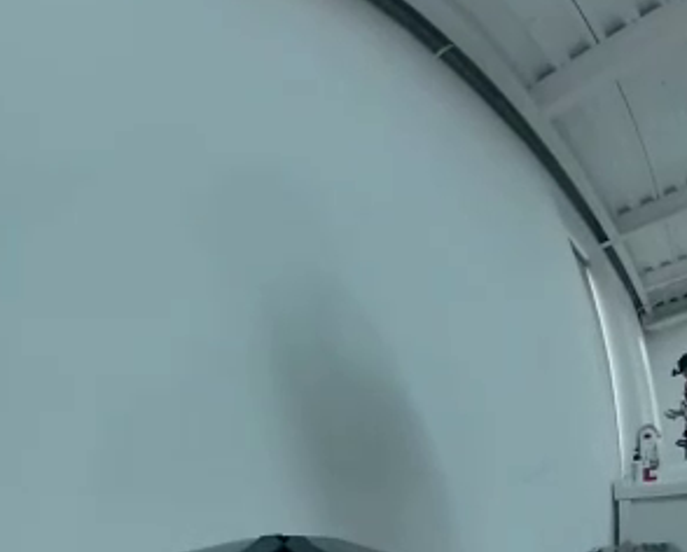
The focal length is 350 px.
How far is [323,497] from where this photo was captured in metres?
0.33

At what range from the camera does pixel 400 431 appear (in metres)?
0.46

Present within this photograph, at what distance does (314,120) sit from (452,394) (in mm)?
540

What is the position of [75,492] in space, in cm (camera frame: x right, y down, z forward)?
(-20.7, 15.9, 19.0)

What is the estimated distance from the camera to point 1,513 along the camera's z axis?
0.473 feet

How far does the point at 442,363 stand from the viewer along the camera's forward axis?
58.9 cm

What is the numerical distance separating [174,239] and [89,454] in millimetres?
234

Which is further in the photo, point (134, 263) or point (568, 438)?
point (568, 438)

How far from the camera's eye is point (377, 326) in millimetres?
514

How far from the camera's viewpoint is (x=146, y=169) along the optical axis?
0.38m

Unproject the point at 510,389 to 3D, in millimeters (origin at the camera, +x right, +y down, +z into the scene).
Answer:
(374, 231, 729)

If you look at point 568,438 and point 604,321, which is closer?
point 568,438

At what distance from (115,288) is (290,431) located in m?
0.23

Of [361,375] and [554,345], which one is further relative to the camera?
[554,345]

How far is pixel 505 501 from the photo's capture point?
56.6cm

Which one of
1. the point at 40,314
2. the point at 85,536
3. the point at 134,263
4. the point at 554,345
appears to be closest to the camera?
the point at 85,536

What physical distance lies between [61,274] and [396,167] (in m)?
0.67

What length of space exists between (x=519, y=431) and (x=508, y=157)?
133.8cm

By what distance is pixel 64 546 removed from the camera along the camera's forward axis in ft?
0.53

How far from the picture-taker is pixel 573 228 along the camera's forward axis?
258.0cm

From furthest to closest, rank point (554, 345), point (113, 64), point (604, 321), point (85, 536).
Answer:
point (604, 321) > point (554, 345) > point (113, 64) > point (85, 536)

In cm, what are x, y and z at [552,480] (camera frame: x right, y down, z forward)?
(54.6, 47.2, 73.8)

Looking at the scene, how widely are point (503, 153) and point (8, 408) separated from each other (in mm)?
1844
